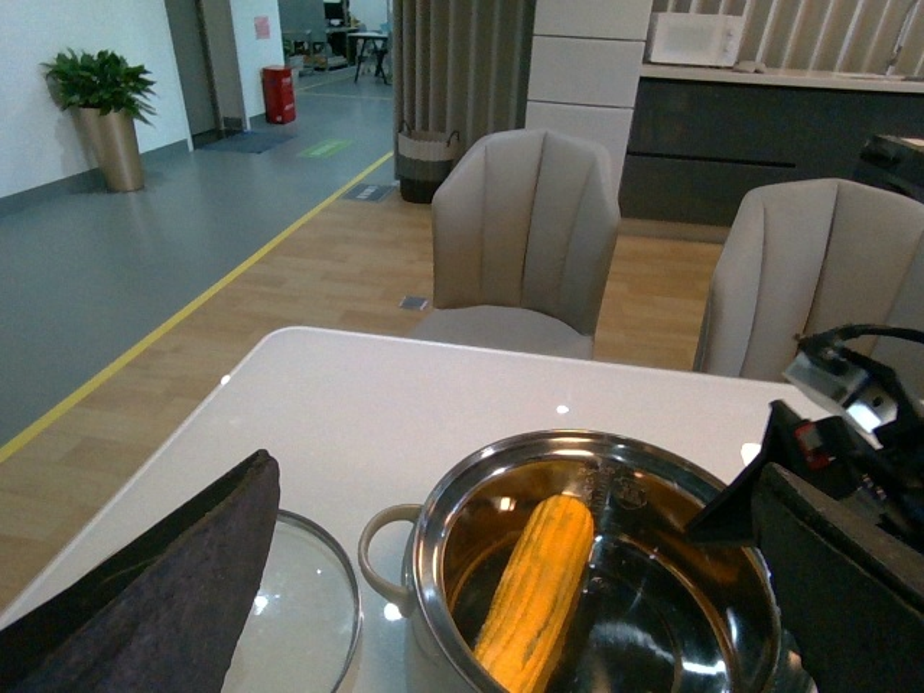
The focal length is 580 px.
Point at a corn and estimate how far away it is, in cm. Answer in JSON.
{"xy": [517, 648], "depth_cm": 34.0}
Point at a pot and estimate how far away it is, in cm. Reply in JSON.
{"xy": [674, 614], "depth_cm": 41.9}
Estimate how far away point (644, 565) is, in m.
0.442
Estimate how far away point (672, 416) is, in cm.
71.7
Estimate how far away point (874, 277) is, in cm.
108.6
